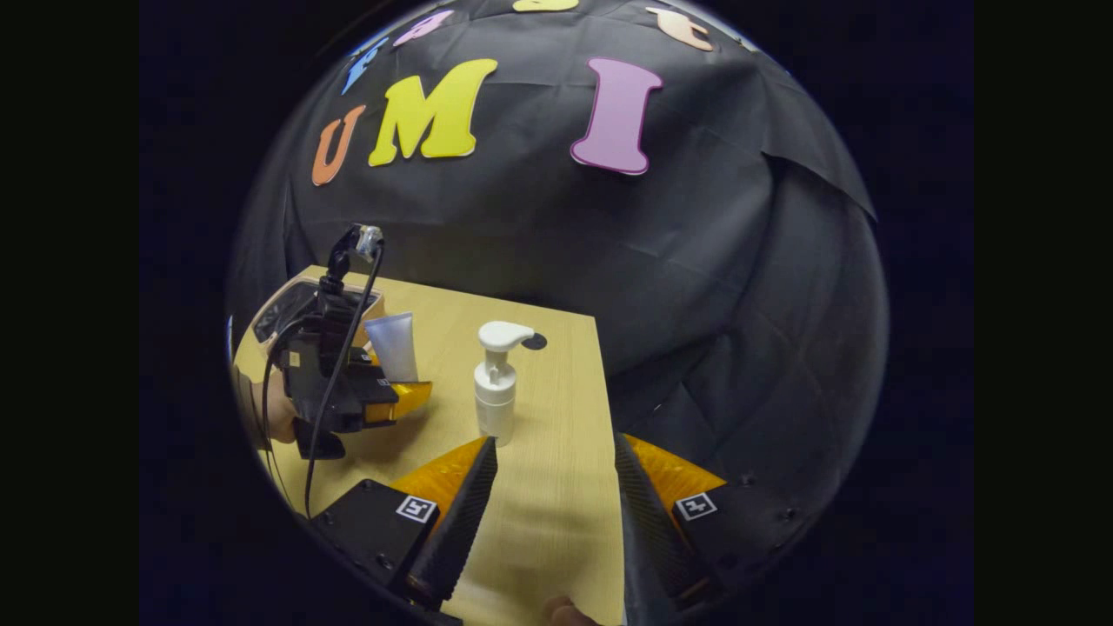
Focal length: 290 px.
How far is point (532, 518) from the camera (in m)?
0.279
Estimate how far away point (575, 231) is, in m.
0.620
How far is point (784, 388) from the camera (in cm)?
52.2
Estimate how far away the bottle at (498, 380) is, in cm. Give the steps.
Real size ≈ 4.6 cm
Opposite edges: (473, 375), (515, 384)
Apparent size = √((515 − 473)² + (384 − 375)²) = 43 px
Depth = focal length × real size / apparent size = 290 × 4.6 / 43 = 31.0 cm
